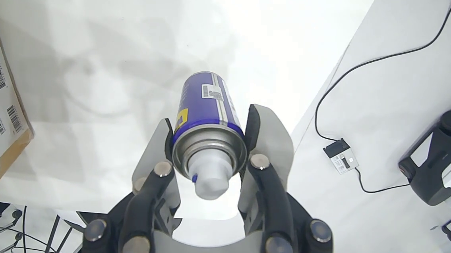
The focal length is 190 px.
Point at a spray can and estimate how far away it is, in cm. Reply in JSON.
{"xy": [209, 146], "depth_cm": 9.8}
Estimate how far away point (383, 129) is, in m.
1.072
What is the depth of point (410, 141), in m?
1.166
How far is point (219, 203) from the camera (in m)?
0.362
